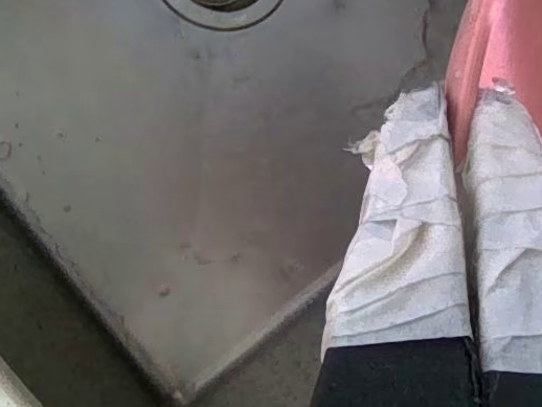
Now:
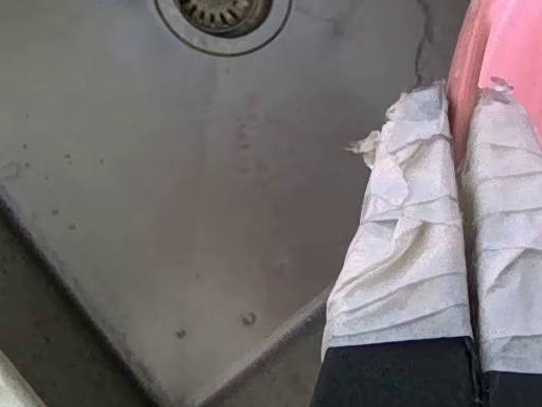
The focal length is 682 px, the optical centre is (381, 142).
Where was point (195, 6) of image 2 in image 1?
out of view
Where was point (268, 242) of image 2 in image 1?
[269, 222]
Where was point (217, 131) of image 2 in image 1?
[215, 108]
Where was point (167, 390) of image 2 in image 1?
[168, 374]
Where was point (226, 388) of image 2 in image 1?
[228, 371]
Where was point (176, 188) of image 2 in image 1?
[174, 168]
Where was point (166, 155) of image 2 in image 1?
[163, 133]
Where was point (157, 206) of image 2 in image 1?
[155, 186]
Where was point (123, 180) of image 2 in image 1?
[120, 159]
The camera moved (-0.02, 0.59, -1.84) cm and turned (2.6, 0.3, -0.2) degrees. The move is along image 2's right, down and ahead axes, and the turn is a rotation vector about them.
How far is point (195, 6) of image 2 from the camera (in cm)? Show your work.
Same point in image 1: out of view, so can't triangulate
Depth ≈ 58.4 cm
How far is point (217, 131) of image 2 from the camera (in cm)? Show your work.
Same point in image 1: (215, 108)
Lens distortion: small
Corrected for the turn = (215, 108) rotated by (-2.6, -0.3, 0.2) degrees = (211, 138)
Parallax in y = 138 − 131 = 7 px, too small to triangulate
Depth ≈ 57.1 cm
